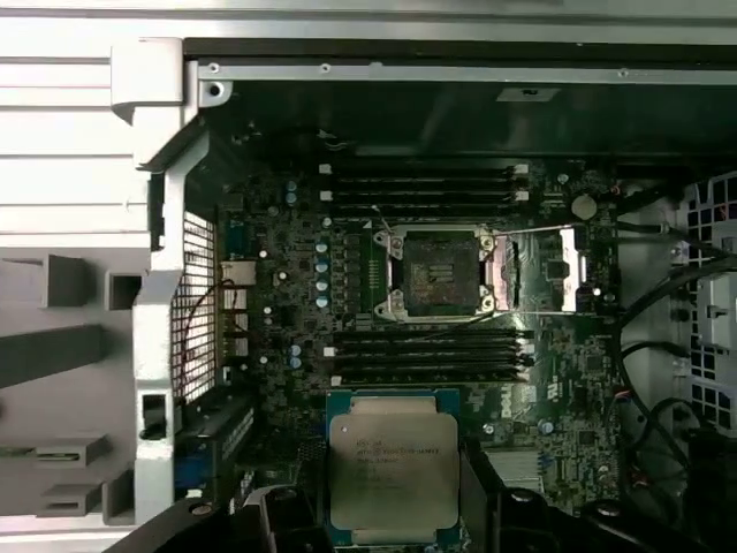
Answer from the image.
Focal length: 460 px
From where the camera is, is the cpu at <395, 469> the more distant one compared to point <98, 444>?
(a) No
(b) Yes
(a) No
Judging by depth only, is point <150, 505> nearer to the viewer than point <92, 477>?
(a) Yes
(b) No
(a) Yes
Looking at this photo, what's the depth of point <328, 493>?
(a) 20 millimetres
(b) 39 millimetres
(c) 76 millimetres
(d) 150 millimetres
(d) 150 millimetres
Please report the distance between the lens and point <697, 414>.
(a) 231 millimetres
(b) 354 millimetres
(b) 354 millimetres
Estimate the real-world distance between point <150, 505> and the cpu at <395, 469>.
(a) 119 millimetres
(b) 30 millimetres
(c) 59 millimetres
(a) 119 millimetres
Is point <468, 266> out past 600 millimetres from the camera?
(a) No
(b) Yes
(a) No
